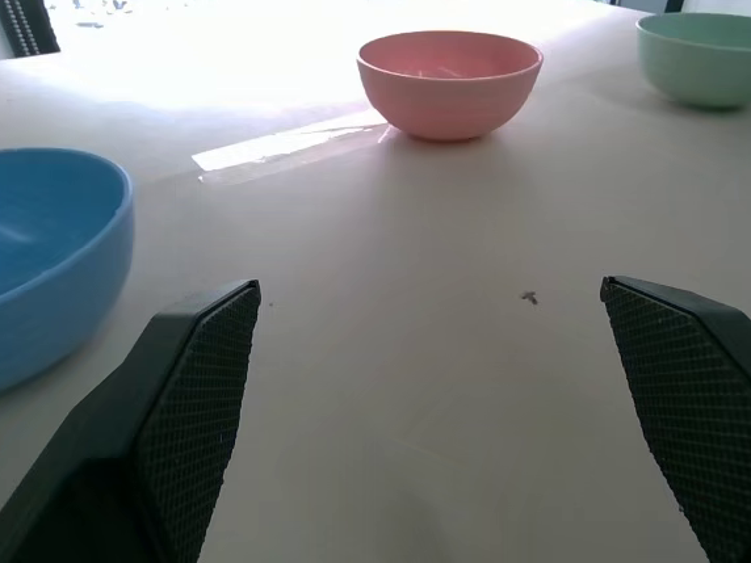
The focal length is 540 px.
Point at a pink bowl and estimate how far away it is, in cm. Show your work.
Position in the image: (412, 83)
Edges: (364, 85), (532, 85)
Size in pixels = 532 - 364 = 168 px
Real size ≈ 11.1 cm
Distance from the camera = focal length * real size / size in pixels = 540 * 11.1 / 168 = 35.7 cm
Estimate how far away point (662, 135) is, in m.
0.398
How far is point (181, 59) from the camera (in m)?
0.576
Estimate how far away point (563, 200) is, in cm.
32.2
